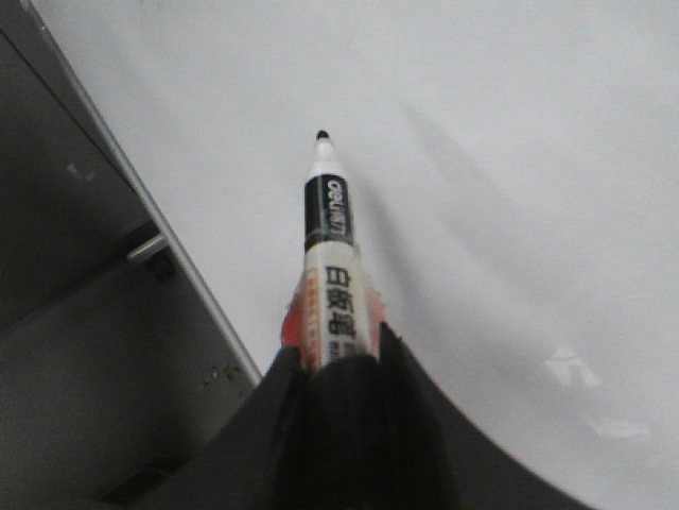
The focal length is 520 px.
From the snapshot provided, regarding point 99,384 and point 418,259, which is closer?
point 418,259

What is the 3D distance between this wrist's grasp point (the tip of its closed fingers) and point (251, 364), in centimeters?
29.2

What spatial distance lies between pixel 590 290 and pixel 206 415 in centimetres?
95.2

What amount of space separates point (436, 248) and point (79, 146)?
2.520 feet

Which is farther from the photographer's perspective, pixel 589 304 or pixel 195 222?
pixel 195 222

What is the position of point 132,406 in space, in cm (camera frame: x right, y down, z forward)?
(-40.4, 32.3, 104.1)

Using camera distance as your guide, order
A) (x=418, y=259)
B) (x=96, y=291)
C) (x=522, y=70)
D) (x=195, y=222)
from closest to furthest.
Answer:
1. (x=522, y=70)
2. (x=418, y=259)
3. (x=195, y=222)
4. (x=96, y=291)

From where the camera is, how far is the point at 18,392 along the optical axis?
1.09 meters

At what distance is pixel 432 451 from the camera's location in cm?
7.3

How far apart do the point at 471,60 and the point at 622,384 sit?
5.07 inches

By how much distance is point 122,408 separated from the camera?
1.04 metres

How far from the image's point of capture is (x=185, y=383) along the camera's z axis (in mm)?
1050

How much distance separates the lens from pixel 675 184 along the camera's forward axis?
0.16 meters

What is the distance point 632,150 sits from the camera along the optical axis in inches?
6.49

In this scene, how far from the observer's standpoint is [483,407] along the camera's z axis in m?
0.23

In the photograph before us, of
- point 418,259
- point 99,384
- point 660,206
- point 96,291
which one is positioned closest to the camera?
point 660,206

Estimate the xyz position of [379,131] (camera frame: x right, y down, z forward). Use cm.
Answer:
(2.0, -5.2, 24.3)

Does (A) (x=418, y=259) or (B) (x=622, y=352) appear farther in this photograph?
(A) (x=418, y=259)

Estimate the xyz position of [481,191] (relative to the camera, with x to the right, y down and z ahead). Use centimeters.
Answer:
(5.8, -2.0, 20.9)

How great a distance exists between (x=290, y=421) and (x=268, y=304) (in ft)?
0.90

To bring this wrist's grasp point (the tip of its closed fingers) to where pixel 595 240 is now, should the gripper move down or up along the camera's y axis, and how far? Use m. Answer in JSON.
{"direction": "up", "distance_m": 0.033}

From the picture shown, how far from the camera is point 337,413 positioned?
0.09m

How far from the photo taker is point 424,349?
251mm

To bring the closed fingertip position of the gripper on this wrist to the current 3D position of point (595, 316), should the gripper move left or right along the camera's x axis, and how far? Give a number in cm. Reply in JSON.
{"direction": "right", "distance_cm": 8.8}

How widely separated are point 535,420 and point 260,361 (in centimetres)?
21.8

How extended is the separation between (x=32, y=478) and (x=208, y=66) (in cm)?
99.6

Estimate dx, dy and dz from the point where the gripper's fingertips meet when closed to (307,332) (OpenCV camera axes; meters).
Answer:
(-0.009, -0.013, -0.004)
